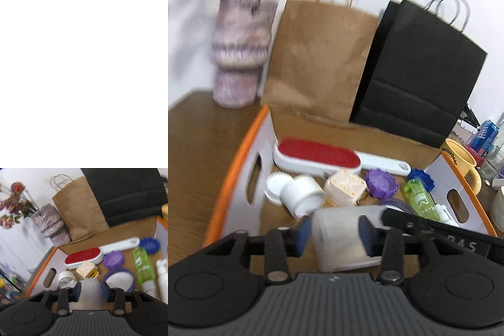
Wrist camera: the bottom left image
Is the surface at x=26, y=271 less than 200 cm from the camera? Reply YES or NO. YES.
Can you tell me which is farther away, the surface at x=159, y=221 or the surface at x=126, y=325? The surface at x=159, y=221.
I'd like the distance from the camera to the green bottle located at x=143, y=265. Approximately 14.6 cm.
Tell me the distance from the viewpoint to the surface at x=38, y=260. Approximately 86.1 cm.
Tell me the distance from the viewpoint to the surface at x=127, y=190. Approximately 24.2 cm.
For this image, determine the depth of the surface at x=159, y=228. Approximately 17.3 cm.
